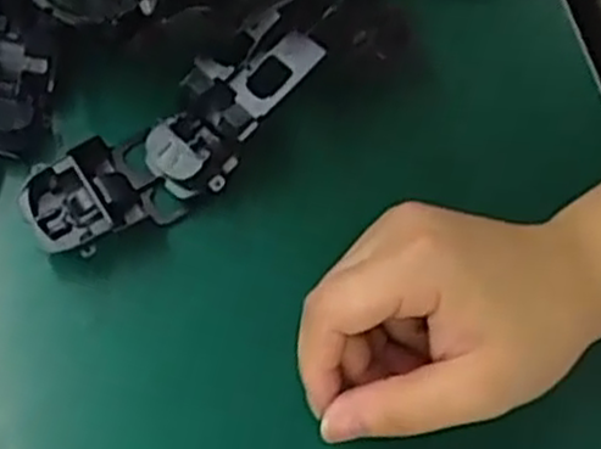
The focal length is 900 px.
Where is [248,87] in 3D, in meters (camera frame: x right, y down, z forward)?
(-0.021, -0.055, 0.354)

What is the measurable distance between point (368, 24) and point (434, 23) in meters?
0.035

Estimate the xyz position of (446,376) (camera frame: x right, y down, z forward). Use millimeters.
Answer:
(49, 52, 312)

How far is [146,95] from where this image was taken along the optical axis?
374mm

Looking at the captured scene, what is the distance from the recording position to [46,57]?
0.361 meters

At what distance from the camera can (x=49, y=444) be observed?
0.331m

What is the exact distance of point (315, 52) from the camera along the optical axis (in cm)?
34.5

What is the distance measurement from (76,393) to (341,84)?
174mm

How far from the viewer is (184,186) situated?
1.184ft

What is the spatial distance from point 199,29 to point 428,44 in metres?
0.116

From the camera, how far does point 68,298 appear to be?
352mm

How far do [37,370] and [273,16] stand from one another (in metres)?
0.168

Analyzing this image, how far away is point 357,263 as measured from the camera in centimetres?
31.4

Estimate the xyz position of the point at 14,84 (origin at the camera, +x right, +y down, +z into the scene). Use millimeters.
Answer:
(-120, -59, 364)

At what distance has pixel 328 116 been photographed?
1.286 feet

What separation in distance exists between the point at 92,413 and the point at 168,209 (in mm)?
89

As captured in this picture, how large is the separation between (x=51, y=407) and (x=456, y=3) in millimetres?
255

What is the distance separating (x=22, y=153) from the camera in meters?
0.364
